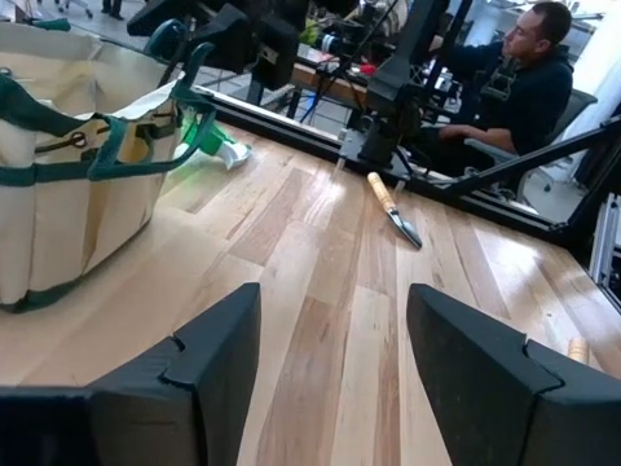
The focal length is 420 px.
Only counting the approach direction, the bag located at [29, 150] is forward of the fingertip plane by 12.4 cm.
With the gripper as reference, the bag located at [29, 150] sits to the left.
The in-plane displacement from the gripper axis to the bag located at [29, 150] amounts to 15.2 cm to the left and 2.3 cm up.
